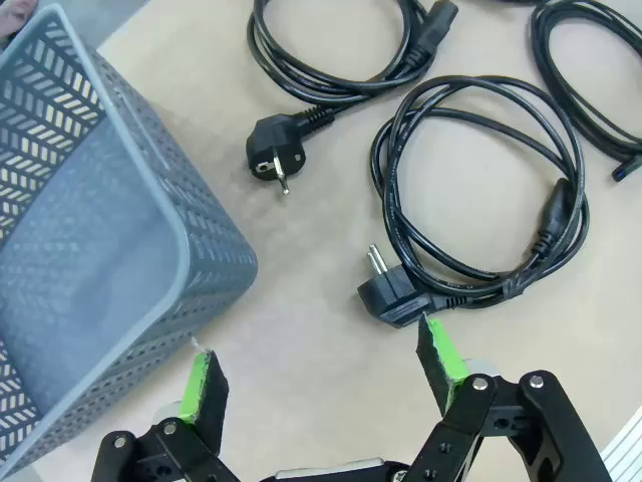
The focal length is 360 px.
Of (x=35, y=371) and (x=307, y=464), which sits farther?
(x=35, y=371)

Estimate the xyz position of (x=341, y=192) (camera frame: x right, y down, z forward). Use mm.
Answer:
(12, -37, 245)

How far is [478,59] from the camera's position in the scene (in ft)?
0.80

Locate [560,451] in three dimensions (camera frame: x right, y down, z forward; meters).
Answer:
(0.057, 0.050, 0.065)

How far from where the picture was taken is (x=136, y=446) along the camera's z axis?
3.32 inches

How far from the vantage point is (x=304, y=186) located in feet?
0.81

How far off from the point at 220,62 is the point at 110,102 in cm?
16.5

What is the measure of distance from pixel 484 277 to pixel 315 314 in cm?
11.6

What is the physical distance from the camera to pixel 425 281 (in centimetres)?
21.7

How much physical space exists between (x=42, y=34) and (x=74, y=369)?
268 mm

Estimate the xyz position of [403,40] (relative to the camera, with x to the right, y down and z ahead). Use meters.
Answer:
(0.059, -0.150, 0.233)

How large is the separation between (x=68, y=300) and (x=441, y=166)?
320 mm

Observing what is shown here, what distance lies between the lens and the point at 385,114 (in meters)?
0.25

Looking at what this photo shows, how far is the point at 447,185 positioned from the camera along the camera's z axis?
23.9 centimetres

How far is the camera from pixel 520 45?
0.24 metres

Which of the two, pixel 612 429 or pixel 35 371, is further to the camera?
pixel 35 371

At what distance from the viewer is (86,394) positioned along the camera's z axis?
0.443 ft

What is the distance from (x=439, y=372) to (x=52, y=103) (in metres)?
0.31

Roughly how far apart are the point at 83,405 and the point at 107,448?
0.337 ft

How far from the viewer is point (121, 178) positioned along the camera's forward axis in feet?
0.86

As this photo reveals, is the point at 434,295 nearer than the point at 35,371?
Yes
